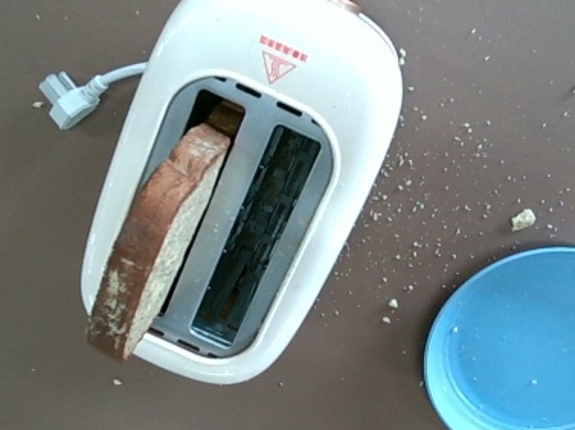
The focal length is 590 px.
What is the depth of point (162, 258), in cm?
25.2
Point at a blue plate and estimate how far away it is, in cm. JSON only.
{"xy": [555, 348], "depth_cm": 48.1}
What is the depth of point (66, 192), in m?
0.483
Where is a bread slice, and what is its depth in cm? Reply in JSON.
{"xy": [165, 214], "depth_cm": 24.0}
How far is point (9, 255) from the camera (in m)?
0.506
